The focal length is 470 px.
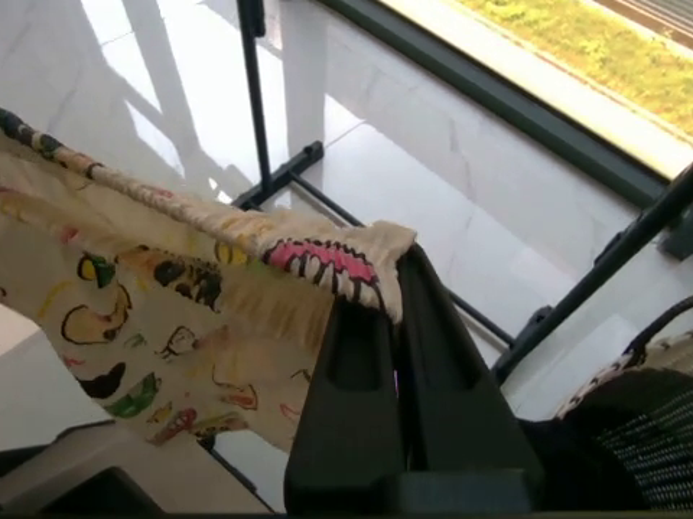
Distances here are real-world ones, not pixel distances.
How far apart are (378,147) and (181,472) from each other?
0.860 m

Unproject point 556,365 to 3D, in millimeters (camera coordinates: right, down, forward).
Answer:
(422, 213, 931)

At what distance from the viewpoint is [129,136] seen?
1.217 m

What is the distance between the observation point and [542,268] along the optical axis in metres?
1.015

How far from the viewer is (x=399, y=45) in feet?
4.387

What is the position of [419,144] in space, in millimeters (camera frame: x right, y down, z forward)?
(187, -293, 1189)

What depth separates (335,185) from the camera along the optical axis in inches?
45.05

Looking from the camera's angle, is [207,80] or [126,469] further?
[207,80]

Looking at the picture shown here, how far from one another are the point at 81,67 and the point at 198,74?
355 millimetres

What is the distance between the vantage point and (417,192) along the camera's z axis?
3.684 ft

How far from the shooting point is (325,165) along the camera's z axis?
1.177 m

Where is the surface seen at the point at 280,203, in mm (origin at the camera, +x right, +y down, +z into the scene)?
(-160, -136, 1137)

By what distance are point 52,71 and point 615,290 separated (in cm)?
159.2

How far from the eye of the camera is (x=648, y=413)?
782mm

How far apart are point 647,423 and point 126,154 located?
1279mm

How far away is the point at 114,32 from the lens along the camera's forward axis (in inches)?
55.96

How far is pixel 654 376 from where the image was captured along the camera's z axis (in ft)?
2.384

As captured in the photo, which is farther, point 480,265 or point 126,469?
point 480,265

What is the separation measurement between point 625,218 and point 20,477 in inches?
48.63

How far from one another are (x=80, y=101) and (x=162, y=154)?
330mm
